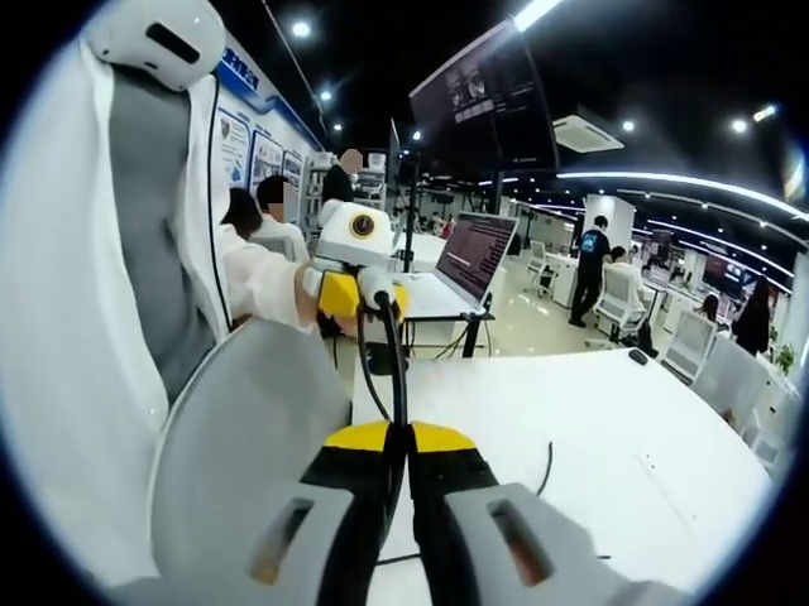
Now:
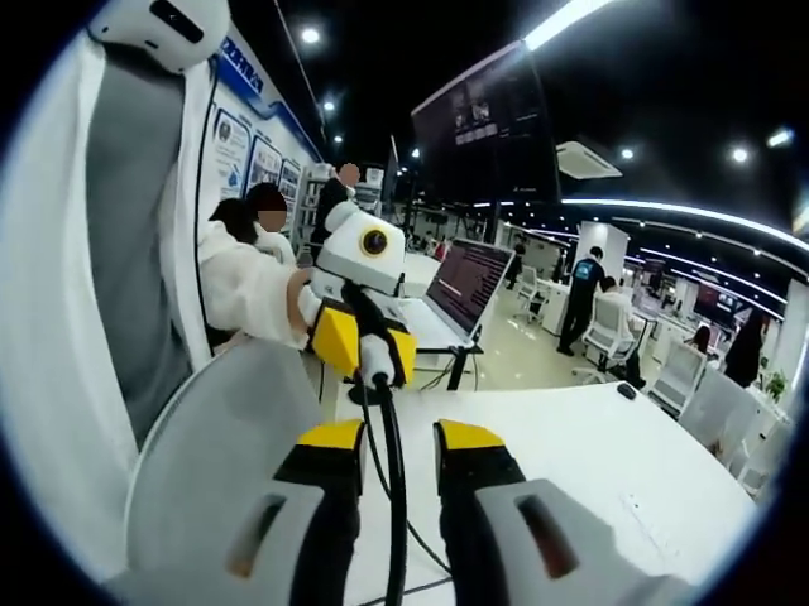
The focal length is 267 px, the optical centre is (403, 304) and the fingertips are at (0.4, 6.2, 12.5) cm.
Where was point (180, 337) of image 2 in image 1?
[203, 315]
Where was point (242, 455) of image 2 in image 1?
[264, 426]
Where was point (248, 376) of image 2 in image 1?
[266, 350]
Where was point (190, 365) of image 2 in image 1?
[214, 338]
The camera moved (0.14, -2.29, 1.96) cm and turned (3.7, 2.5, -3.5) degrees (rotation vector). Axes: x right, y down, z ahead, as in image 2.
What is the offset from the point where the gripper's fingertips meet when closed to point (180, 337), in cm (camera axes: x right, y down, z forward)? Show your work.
Match in image 1: (203, 315)
Lens distortion: too large to triangulate
Depth ≈ 20.4 cm
Right of the camera ≈ -23.3 cm
Down from the camera ≈ 3.5 cm
From the fingertips = (right, down, depth) − fingertips = (-23.3, 3.5, 20.4) − (0.4, 6.2, 12.5) = (-23.7, -2.7, 7.9) cm
Between the fingers? no
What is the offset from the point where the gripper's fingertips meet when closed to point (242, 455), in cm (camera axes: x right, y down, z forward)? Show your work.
Match in image 1: (264, 426)
Lens distortion: too large to triangulate
Depth ≈ 22.5 cm
Right of the camera ≈ -18.3 cm
Down from the camera ≈ 17.1 cm
From the fingertips = (right, down, depth) − fingertips = (-18.3, 17.1, 22.5) − (0.4, 6.2, 12.5) = (-18.7, 10.9, 10.0) cm
Between the fingers? no
